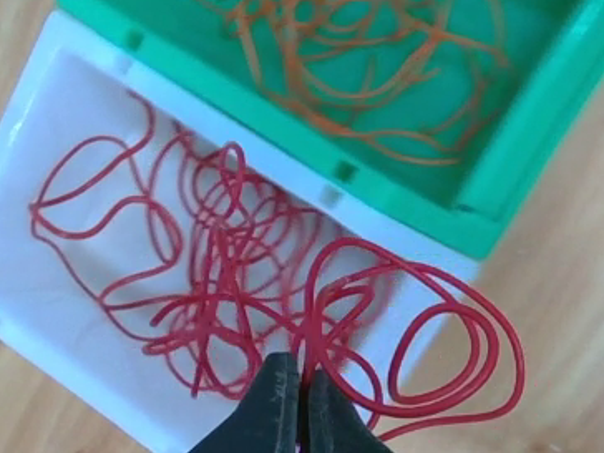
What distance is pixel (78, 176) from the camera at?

Pixel (78, 176) sits about 30.5 centimetres away.

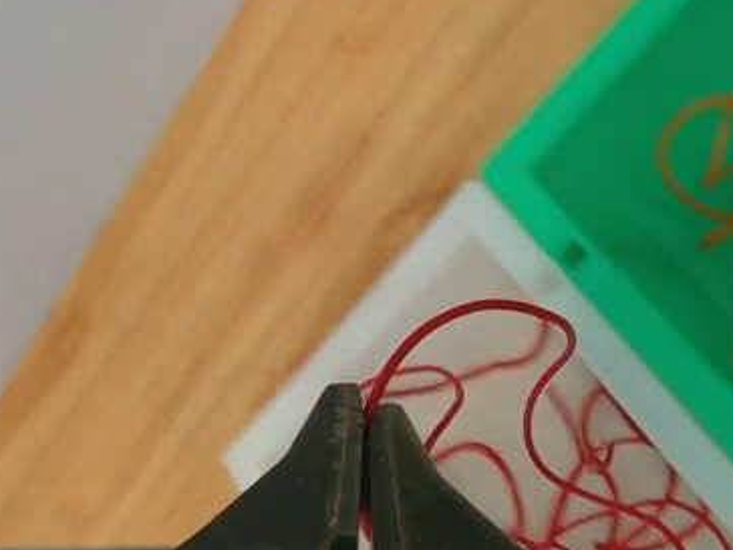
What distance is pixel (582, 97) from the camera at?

Pixel (582, 97) sits about 21.3 centimetres away.

